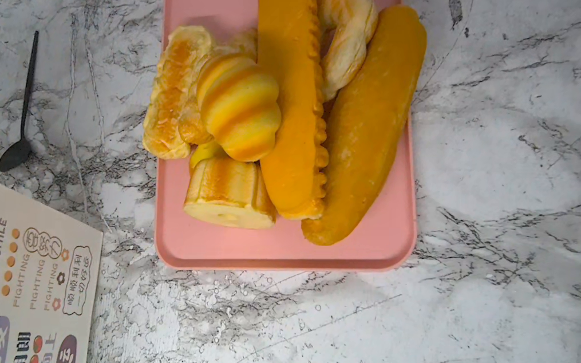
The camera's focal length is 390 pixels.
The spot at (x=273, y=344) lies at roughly 37.5 cm from the camera.
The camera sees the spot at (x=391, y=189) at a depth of 38.1 cm.
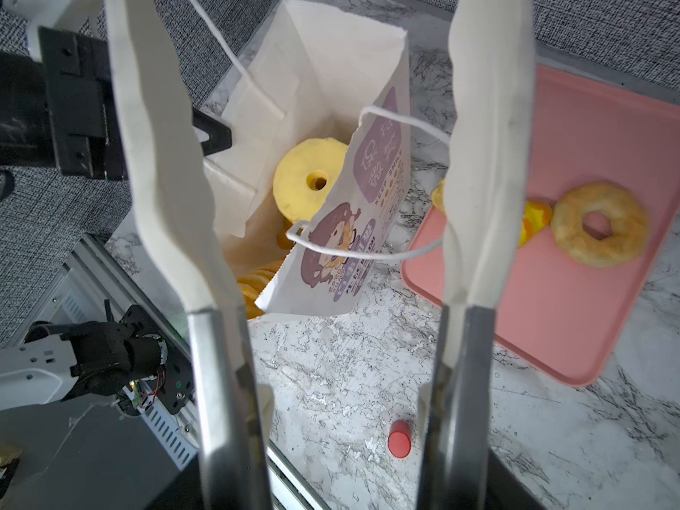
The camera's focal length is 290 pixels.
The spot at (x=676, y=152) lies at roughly 36.5 cm from the camera.
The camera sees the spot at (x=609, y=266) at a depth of 34.8 cm.
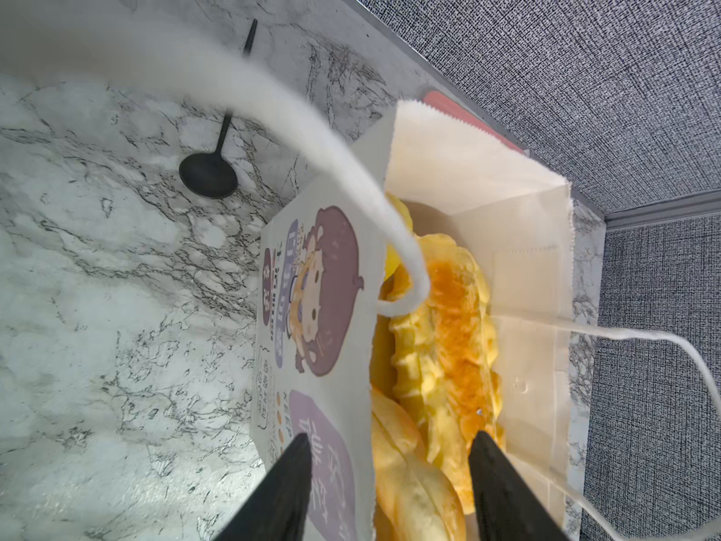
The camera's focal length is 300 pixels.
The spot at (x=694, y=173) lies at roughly 54.9 cm from the camera.
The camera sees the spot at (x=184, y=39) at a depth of 31.7 cm.
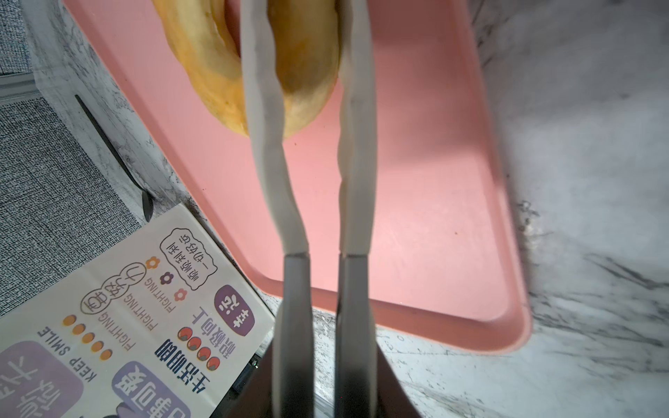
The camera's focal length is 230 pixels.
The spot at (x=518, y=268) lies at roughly 9.2 cm from the camera.
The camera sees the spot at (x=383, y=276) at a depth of 15.9 cm.
